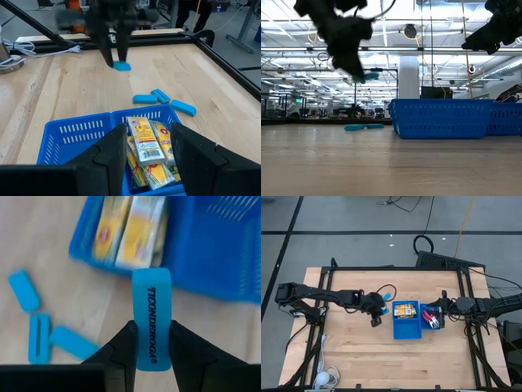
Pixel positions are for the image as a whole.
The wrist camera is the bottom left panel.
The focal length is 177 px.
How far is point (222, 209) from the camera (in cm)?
25.2
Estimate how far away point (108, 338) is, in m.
0.206
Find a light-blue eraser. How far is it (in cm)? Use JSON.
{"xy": [150, 318], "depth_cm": 9.2}
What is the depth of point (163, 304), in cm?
8.9
